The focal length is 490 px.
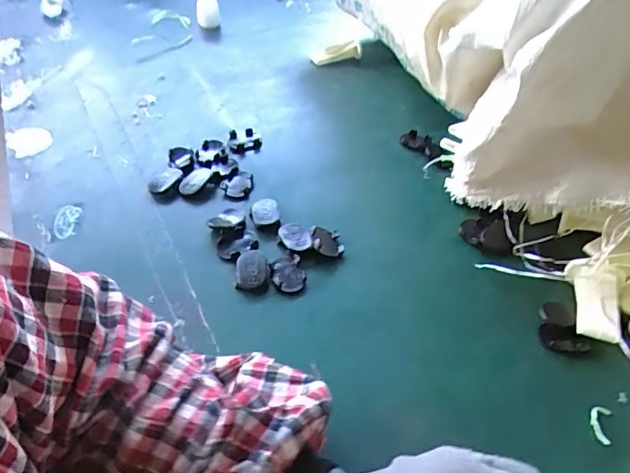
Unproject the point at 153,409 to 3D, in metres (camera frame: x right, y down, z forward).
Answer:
(-0.101, 0.109, 0.306)

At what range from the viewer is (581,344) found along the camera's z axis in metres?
0.415

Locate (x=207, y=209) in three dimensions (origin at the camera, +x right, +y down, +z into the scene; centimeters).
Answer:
(-11.8, -3.0, 53.7)

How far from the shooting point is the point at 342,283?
468 millimetres

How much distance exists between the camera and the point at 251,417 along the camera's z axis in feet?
0.983

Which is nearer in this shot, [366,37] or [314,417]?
[314,417]

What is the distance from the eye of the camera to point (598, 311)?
0.419 meters

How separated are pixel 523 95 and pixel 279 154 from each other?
326 millimetres

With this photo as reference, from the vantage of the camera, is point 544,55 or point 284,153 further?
point 284,153

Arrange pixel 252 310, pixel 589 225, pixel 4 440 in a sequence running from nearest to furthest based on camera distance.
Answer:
pixel 4 440 → pixel 252 310 → pixel 589 225

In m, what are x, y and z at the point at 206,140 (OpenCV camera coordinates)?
(-0.135, -0.119, 0.608)

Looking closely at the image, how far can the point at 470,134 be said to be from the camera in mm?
564

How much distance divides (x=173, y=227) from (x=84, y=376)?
0.253 metres

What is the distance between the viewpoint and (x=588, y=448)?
0.356m

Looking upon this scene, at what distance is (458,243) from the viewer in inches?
19.89

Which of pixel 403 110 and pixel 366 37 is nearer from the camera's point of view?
pixel 403 110

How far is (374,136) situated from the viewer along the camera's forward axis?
0.684m

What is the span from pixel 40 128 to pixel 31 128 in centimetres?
1.0

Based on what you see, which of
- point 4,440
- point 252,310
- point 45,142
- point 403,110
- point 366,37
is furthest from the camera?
point 366,37

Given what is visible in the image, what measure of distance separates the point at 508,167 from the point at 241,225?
266mm

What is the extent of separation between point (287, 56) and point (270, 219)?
0.431 m

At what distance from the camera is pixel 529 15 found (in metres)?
0.399

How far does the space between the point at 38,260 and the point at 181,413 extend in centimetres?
12.6
